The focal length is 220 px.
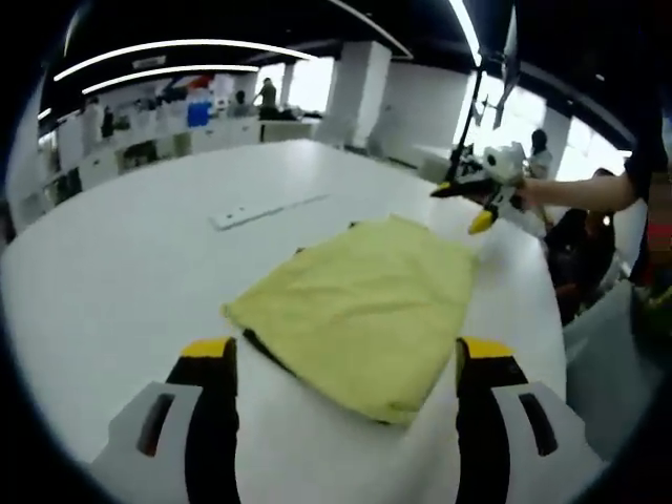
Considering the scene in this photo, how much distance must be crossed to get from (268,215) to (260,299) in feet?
0.664

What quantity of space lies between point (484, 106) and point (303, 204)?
77.25 inches

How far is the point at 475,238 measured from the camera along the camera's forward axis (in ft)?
1.510

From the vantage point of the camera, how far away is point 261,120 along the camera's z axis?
211.4 centimetres

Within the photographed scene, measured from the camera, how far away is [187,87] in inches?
127.52

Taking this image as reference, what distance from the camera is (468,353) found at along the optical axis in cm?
8.7

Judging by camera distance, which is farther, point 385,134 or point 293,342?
point 385,134

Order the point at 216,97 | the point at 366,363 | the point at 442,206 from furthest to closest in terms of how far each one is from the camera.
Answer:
1. the point at 216,97
2. the point at 442,206
3. the point at 366,363

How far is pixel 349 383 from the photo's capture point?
0.162 meters

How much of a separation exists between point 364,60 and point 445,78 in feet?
5.677

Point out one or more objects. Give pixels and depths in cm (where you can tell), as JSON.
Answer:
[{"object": "yellow garment", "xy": [357, 305], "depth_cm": 24.0}, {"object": "template", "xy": [265, 351], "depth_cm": 18.0}, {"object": "white power strip", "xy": [263, 210], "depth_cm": 39.1}, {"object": "white table", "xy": [116, 273]}]

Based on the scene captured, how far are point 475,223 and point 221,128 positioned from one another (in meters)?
2.235

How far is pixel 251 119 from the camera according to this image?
76.61 inches

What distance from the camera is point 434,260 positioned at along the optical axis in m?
0.338

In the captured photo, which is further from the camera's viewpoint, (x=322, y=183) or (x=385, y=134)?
(x=385, y=134)

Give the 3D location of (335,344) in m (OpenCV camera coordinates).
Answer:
(-0.008, 0.091, 0.193)

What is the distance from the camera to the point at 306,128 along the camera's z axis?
247.5 cm

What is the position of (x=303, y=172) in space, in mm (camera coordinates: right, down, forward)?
(-118, -216, 617)
